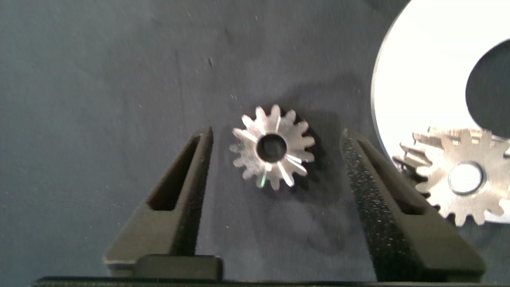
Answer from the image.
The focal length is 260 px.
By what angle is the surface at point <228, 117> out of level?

0°

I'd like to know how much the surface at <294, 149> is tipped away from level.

5°

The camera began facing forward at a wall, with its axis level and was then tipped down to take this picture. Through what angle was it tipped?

79°

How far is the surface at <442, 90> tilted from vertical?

90°

